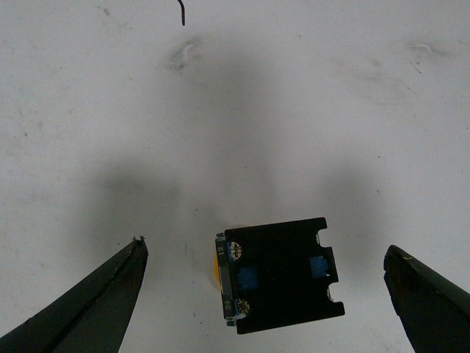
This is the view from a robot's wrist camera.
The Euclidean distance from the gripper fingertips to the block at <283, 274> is 1.7 centimetres.
